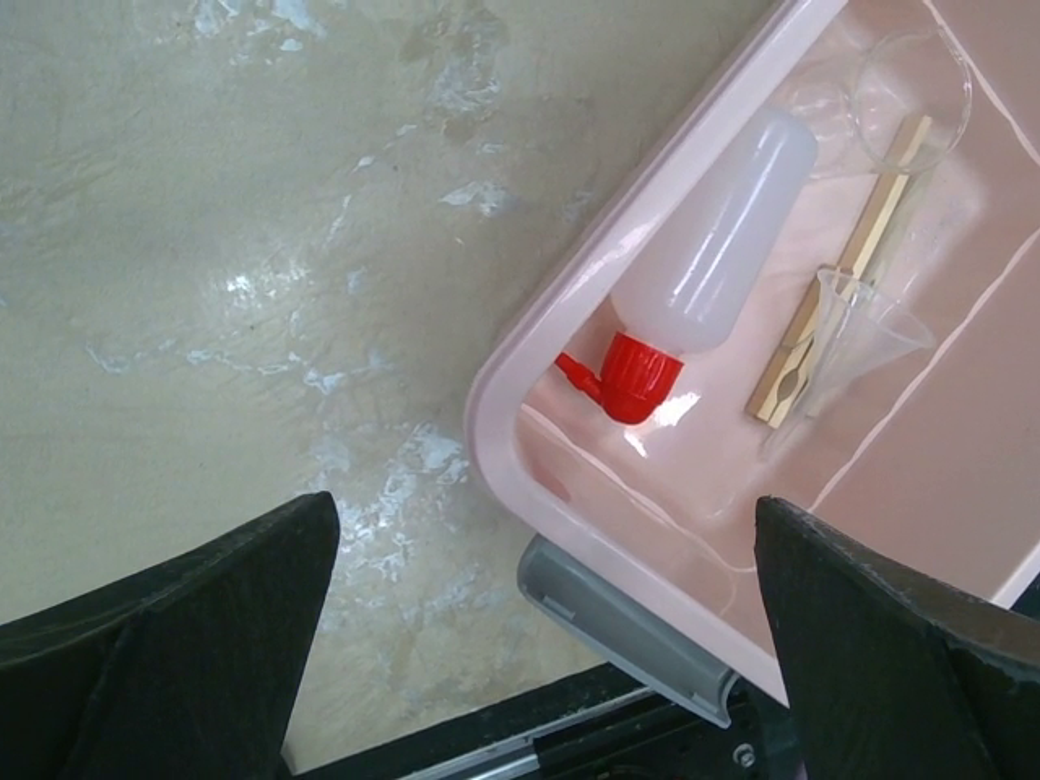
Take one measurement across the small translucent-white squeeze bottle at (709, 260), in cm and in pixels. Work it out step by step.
True span ≈ 14.9 cm
Edge pixels: (598, 403), (810, 133)
Span in pixels = sqrt((810 - 598)^2 + (403 - 133)^2) = 343 px
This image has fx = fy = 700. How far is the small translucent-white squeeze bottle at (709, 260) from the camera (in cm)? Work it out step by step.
Depth = focal length * true span / span in pixels = 700 * 14.9 / 343 = 30.4 cm
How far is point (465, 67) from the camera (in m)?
0.308
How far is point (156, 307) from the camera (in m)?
0.298
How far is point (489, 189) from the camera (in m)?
0.322
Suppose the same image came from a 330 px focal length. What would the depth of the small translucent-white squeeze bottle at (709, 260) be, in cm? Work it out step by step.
Depth = focal length * true span / span in pixels = 330 * 14.9 / 343 = 14.3 cm
